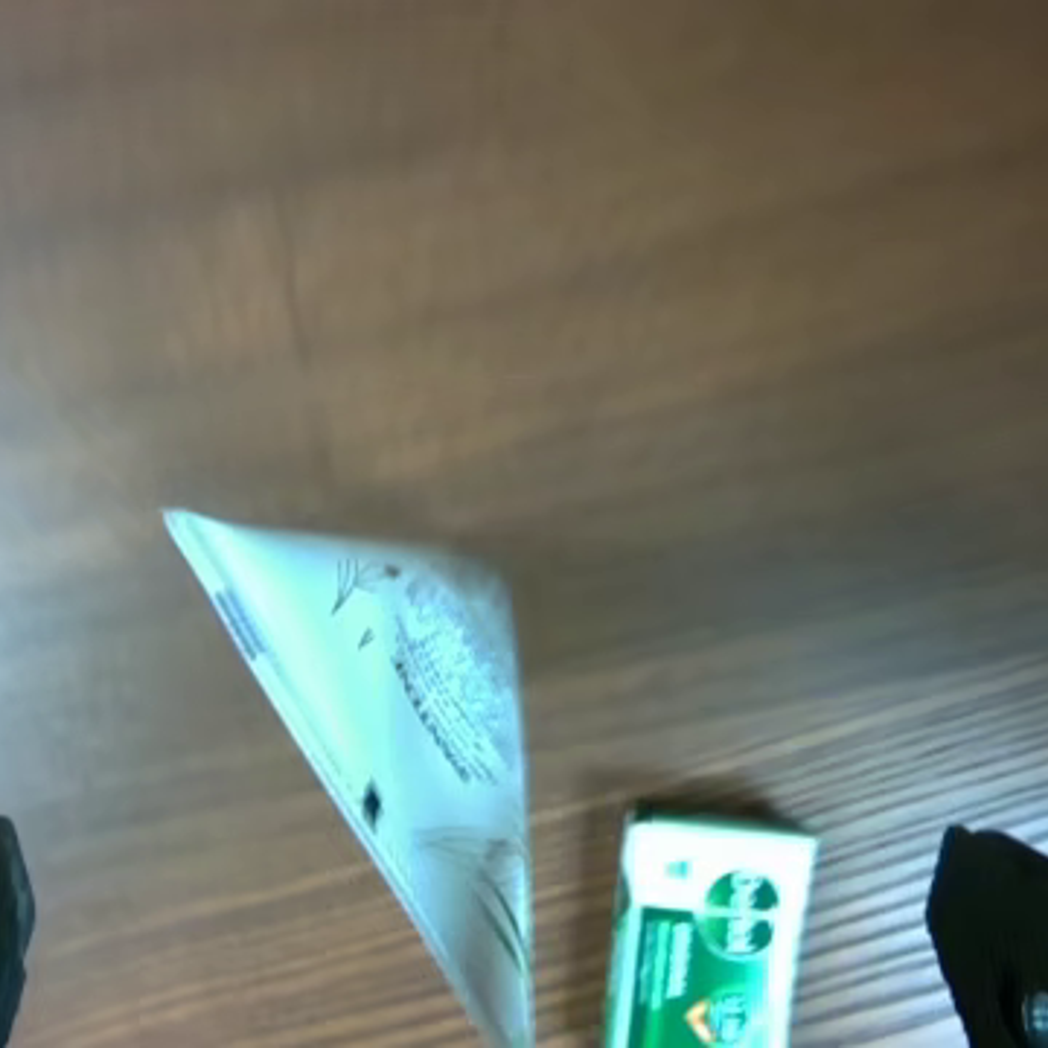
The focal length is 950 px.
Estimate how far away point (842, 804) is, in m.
0.313
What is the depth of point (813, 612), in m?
0.313
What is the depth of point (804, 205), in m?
0.312
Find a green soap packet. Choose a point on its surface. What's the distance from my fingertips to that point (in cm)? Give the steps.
Where the fingertips would meet: pixel (501, 867), depth ≈ 9.5 cm
Green soap packet: pixel (717, 871), depth ≈ 29.2 cm
Ahead = object depth − fingertip depth = 29.2 − 9.5 = 19.7 cm
Right of the fingertips ≈ 6.6 cm
Down from the fingertips ≈ 7.4 cm
Straight-line distance = √(ahead² + right² + down²) = √(19.7² + 6.6² + 7.4²) = 22.1 cm
